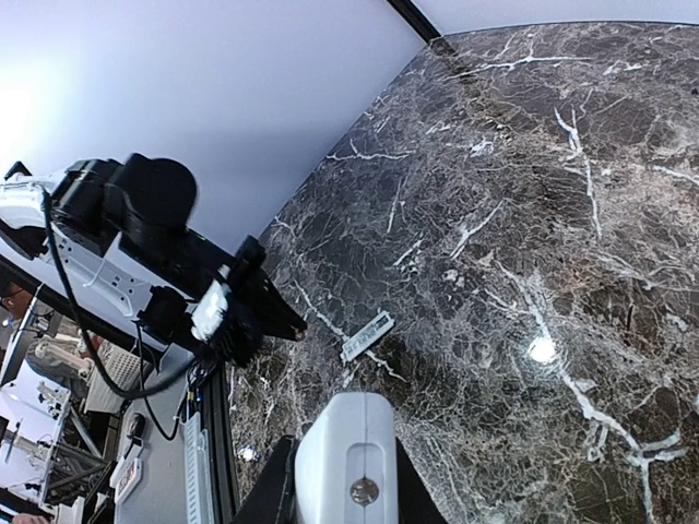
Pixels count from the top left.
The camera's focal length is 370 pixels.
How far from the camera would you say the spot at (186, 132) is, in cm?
67.0
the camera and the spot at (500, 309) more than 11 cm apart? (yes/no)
Yes
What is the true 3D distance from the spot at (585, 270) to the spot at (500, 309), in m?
0.070
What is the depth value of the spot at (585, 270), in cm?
21.8
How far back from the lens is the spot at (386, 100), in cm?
66.1
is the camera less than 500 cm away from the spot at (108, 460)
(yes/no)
Yes
